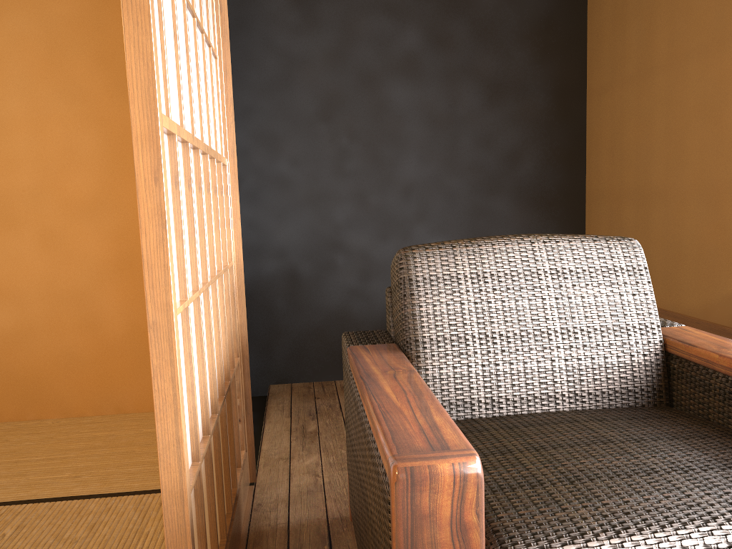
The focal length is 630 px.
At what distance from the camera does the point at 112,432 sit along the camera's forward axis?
8.26 ft

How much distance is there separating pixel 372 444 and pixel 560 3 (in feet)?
8.95

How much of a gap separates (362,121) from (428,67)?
0.41m

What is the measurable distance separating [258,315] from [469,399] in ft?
5.97

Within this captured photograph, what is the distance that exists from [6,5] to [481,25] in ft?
6.67

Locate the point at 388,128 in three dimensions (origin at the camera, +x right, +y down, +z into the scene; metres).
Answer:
(0.11, -0.76, 3.02)

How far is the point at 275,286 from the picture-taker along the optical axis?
10.0 feet

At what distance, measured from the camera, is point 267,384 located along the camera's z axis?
10.2 feet

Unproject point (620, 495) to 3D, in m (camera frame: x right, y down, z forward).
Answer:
(0.38, 0.31, 0.96)

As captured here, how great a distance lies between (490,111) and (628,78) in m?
0.63

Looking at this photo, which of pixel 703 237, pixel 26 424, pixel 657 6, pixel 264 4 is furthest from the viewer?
pixel 264 4

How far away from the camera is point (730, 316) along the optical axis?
7.04 ft

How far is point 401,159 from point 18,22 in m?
1.69

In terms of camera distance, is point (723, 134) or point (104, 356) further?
point (104, 356)

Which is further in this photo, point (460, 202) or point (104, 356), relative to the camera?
point (460, 202)

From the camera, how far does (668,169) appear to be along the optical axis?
2464 millimetres

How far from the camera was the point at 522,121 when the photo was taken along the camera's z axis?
122 inches

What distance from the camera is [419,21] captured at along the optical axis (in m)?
2.98

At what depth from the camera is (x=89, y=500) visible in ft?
6.31

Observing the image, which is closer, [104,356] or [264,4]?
[104,356]

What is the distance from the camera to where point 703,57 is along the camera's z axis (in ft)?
7.28

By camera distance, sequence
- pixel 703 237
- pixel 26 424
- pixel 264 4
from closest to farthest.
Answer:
pixel 703 237 < pixel 26 424 < pixel 264 4

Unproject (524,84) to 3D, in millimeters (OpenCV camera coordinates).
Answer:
(766, -980, 3066)
